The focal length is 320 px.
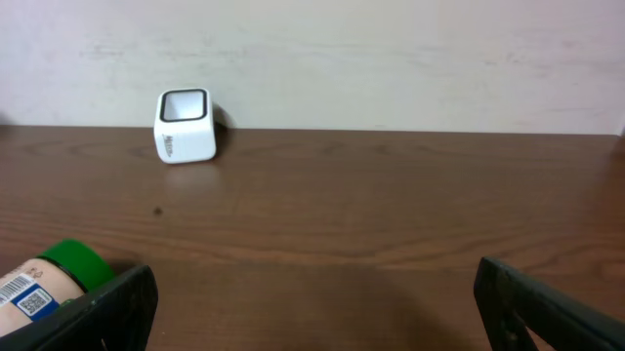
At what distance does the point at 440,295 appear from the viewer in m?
0.28

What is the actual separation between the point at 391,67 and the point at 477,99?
0.533 feet

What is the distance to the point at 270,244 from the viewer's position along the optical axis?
344 millimetres

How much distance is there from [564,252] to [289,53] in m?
0.46

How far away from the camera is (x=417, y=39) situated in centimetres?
50.4

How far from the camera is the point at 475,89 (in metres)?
0.54

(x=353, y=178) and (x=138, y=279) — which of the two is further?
(x=353, y=178)

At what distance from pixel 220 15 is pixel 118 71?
222 millimetres

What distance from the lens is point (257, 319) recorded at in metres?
0.27

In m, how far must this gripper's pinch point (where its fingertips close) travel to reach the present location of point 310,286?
0.21

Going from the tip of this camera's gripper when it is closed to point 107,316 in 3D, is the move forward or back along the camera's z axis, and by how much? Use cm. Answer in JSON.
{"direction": "back", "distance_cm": 2.3}

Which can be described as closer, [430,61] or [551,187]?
[551,187]

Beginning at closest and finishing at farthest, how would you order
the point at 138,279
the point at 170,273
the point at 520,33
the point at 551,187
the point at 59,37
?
the point at 138,279
the point at 170,273
the point at 551,187
the point at 520,33
the point at 59,37

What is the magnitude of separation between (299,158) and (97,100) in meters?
0.42

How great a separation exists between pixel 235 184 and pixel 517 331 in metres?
0.40

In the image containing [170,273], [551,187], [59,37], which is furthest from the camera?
[59,37]

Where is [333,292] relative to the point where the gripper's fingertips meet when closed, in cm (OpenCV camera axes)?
(2.2, 7.3, 19.5)

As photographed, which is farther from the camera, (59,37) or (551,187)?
(59,37)

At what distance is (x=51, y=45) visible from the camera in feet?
1.82

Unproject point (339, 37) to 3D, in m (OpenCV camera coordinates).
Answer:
(0.048, -0.222, 0.511)

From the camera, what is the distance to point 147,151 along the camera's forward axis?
0.53 meters

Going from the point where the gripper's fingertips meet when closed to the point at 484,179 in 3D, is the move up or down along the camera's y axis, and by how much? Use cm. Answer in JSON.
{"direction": "up", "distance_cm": 2.7}

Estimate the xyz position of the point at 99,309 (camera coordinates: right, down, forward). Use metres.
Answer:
(-0.047, 0.030, 0.070)

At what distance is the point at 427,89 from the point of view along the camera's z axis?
0.54 metres

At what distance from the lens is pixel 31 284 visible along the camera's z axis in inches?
8.45

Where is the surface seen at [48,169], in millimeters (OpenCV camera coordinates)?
(-405, -8, 486)

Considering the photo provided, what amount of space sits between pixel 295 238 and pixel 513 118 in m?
0.46
